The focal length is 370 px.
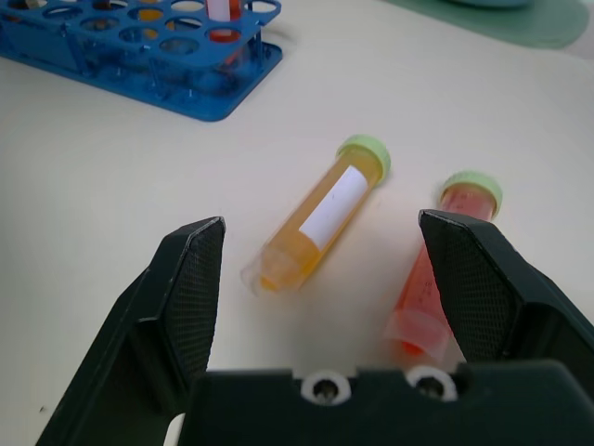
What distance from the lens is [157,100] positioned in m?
0.260

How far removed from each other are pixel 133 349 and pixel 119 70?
28.3cm

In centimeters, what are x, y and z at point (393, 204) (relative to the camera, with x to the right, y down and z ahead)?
(5.7, -1.0, 21.0)

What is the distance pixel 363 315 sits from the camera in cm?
16.6

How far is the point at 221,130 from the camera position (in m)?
0.248

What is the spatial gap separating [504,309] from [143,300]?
0.210ft

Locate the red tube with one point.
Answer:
(420,294)

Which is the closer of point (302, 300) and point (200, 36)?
point (302, 300)

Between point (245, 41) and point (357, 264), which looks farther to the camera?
point (245, 41)

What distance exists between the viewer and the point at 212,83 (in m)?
0.277

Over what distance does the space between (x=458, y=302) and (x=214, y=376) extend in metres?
0.057

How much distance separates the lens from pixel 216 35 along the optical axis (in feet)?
0.885

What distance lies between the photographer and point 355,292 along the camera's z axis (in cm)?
17.3

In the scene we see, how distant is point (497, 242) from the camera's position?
7.3cm

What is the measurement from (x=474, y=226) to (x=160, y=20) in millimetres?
280

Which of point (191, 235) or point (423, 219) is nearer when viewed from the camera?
point (191, 235)

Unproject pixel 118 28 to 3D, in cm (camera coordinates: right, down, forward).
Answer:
(-12.6, -13.9, 25.9)

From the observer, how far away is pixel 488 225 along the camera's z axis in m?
0.079

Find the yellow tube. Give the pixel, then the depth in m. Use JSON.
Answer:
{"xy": [320, 216], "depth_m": 0.180}
